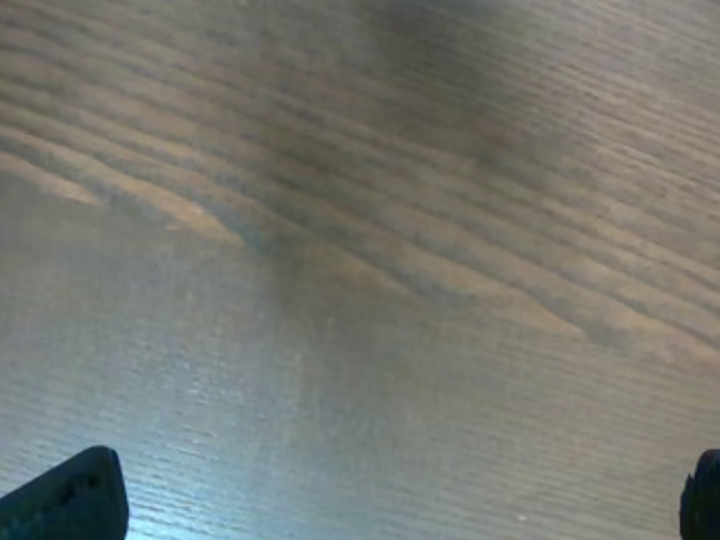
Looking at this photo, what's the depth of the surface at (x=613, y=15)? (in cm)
34.2 cm
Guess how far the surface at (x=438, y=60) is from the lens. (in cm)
32.5 cm
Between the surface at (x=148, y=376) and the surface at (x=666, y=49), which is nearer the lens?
the surface at (x=148, y=376)
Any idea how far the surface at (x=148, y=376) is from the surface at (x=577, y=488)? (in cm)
19.2 cm
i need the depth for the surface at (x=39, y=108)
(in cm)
29.8 cm
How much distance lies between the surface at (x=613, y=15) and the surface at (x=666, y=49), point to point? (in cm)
3.3 cm
